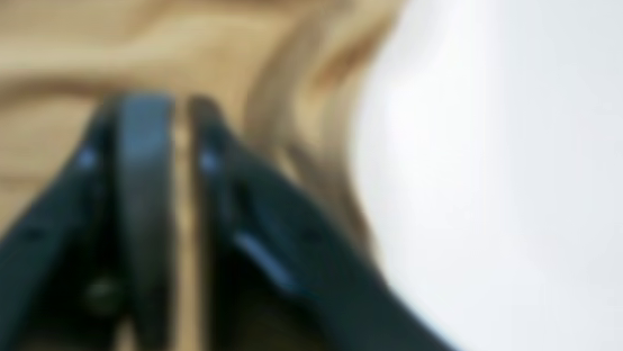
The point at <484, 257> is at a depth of 0.234 m.
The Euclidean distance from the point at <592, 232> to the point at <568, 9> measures 0.092 m.
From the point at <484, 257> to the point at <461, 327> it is 0.027 m.
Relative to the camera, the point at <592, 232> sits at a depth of 0.251 m.
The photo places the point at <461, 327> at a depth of 0.224 m.
